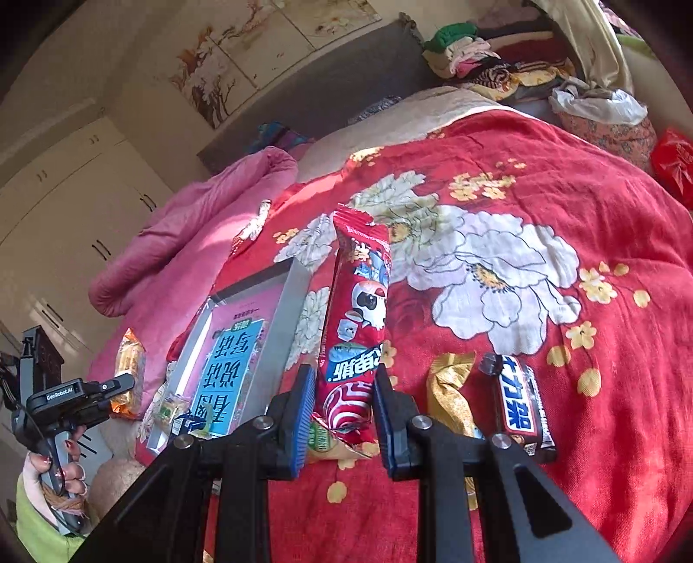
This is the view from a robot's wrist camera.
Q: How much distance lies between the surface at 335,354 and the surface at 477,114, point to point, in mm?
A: Going straight from the surface at 335,354 to the surface at 477,114 covers 607 mm.
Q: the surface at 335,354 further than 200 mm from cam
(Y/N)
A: N.
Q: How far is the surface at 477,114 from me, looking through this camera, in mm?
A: The distance between the lens and the surface at 477,114 is 418 mm.
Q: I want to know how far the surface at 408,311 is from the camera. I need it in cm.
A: Relative to the camera, the surface at 408,311 sits at a depth of 20.9 cm.
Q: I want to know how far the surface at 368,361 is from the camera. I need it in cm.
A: From where the picture was taken, the surface at 368,361 is about 10.9 cm away.
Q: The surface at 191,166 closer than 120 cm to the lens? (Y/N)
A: N.
